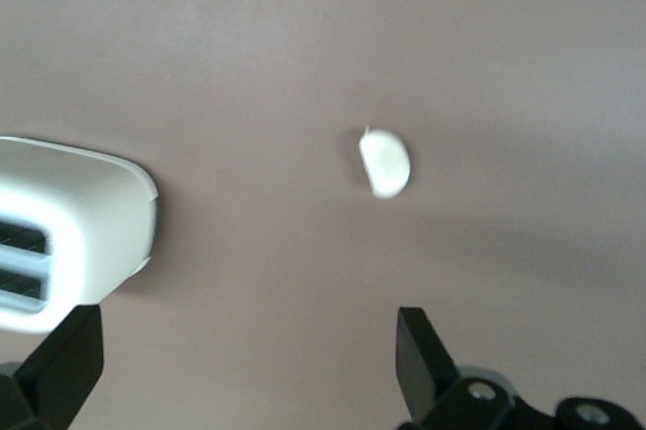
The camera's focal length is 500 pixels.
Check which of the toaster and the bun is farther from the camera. bun
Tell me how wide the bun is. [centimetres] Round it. 5
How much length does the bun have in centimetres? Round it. 7
